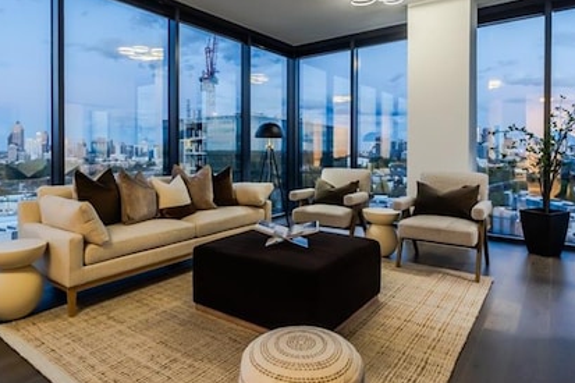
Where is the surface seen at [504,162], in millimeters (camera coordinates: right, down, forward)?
(2619, -379, 4867)

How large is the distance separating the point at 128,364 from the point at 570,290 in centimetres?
330

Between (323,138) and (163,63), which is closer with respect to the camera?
(163,63)

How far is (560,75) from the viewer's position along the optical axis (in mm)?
4463

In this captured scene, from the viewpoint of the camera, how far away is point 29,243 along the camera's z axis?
8.35ft

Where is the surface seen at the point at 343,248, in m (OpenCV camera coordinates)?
(0.37, 0.38, 2.68)

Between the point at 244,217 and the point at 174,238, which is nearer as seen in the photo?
the point at 174,238

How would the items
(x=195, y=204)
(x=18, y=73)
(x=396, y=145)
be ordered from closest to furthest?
1. (x=18, y=73)
2. (x=195, y=204)
3. (x=396, y=145)

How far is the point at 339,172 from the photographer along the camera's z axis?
5.12 m

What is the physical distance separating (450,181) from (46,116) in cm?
408

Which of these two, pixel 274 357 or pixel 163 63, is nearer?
pixel 274 357

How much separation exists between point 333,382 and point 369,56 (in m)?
5.27

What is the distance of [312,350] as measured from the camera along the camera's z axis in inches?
56.4

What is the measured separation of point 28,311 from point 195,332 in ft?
3.82

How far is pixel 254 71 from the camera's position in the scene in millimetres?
5788

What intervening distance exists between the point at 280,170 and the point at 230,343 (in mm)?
4308

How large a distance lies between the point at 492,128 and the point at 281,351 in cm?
449

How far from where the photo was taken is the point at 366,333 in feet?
8.20

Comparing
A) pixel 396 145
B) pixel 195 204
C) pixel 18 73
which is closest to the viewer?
pixel 18 73

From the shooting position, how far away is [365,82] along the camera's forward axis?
580 cm

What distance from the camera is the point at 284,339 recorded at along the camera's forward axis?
151cm

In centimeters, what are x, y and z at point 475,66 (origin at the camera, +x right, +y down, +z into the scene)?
(223, -152, 467)

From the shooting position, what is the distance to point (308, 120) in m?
6.46
